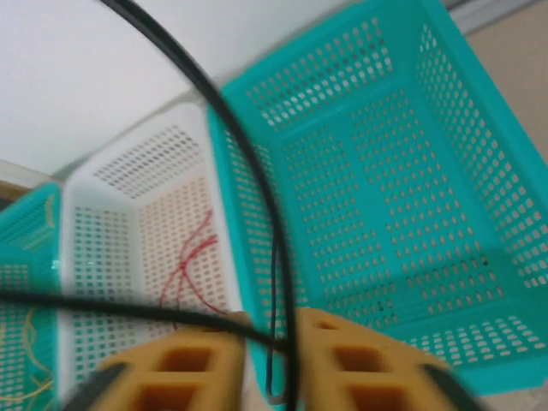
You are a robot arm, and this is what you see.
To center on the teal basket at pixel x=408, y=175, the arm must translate right.
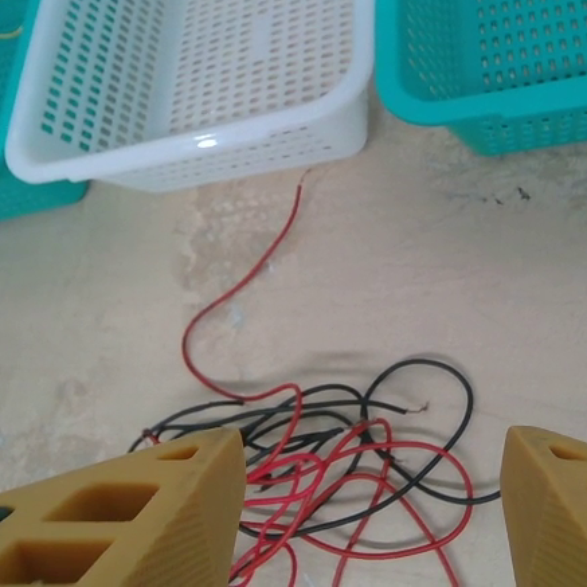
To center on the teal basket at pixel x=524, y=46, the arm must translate right.
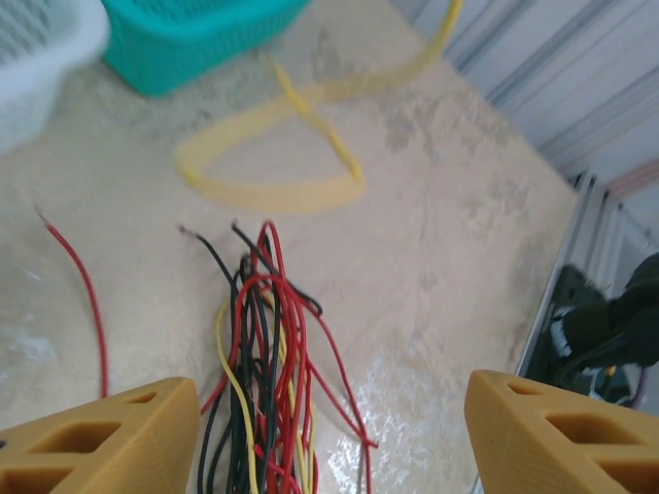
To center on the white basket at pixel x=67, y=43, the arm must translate left.
